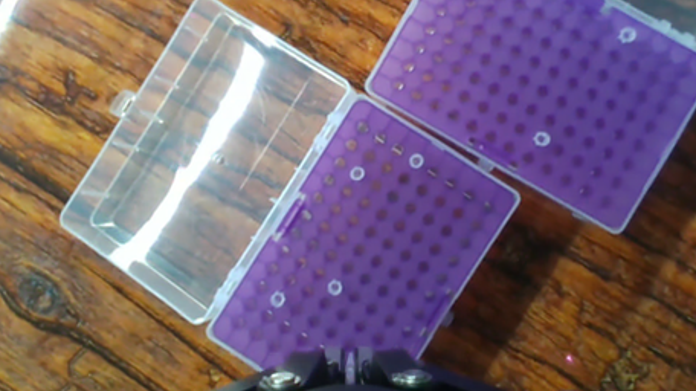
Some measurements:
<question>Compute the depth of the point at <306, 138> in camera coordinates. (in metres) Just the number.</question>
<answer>0.332</answer>
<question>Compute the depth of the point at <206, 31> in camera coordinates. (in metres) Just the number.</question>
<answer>0.332</answer>
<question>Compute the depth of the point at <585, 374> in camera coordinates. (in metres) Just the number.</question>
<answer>0.329</answer>
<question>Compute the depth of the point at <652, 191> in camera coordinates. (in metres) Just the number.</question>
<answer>0.324</answer>
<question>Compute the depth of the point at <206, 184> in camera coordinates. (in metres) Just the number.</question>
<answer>0.336</answer>
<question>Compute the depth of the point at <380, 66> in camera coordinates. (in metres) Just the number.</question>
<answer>0.287</answer>
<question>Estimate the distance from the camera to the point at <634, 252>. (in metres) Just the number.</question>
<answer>0.326</answer>
